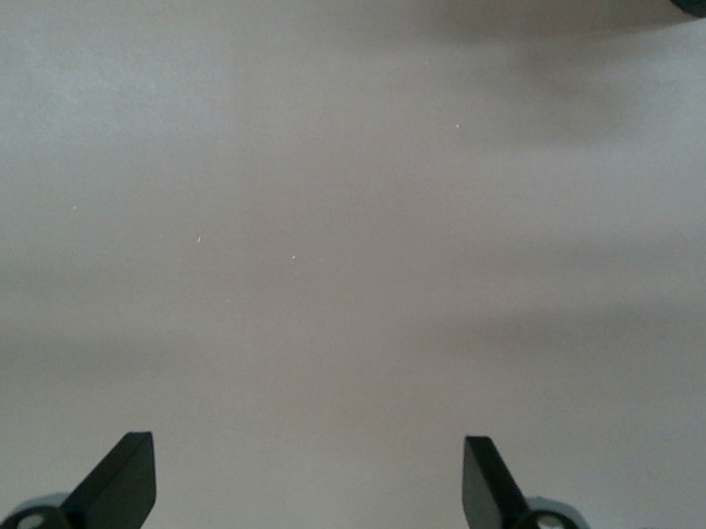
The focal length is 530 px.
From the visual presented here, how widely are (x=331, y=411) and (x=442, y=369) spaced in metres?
0.132

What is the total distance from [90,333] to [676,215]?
0.632 metres

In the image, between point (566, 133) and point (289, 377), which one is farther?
point (289, 377)

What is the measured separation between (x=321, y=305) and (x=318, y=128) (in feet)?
0.600

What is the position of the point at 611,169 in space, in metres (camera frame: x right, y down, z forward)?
(0.261, -0.096, 0.529)

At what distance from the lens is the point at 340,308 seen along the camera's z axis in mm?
562

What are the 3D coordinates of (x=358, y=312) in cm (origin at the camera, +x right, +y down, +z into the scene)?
(0.6, 5.1, 56.3)

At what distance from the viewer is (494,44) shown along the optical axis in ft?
1.649

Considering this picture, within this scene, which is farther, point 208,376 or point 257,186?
point 208,376

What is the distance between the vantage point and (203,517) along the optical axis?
2.037 ft

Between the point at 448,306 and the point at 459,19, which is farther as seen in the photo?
the point at 448,306

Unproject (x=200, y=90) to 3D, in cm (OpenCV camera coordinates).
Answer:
(-15.0, -17.1, 51.2)

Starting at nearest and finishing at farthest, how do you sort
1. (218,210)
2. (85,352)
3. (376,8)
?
1. (376,8)
2. (218,210)
3. (85,352)

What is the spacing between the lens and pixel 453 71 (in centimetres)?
50.8

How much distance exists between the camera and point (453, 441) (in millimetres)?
597

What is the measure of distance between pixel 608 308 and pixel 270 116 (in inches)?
15.98

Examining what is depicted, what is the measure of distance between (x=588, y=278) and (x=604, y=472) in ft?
0.768

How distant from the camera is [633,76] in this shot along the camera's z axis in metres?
0.509

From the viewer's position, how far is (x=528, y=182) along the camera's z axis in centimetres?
53.2

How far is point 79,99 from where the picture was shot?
514 mm

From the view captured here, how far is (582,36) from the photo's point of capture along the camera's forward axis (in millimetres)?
501

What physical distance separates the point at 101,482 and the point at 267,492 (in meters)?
0.538

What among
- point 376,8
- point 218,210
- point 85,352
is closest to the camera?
point 376,8
